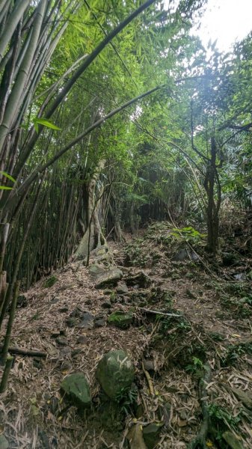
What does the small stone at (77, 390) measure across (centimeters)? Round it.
That'd be about 21 centimeters.
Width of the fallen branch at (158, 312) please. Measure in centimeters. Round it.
5 centimeters, roughly.
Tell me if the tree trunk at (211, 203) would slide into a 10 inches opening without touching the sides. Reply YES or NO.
YES.
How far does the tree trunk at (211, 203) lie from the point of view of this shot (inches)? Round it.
I'd estimate 177 inches.
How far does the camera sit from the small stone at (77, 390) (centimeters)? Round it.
That's 223 centimeters.
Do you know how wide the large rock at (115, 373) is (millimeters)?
About 333 millimeters, judging by the image.
